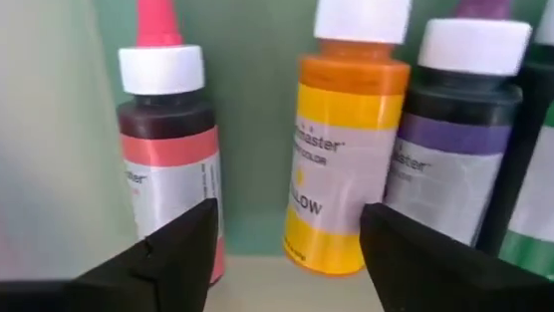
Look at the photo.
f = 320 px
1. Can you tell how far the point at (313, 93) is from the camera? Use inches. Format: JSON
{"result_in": 4.0}
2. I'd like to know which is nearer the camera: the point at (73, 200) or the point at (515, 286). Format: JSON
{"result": "point at (515, 286)"}
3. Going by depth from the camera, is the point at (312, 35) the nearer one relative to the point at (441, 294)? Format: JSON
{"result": false}
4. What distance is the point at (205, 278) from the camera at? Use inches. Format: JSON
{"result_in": 3.5}
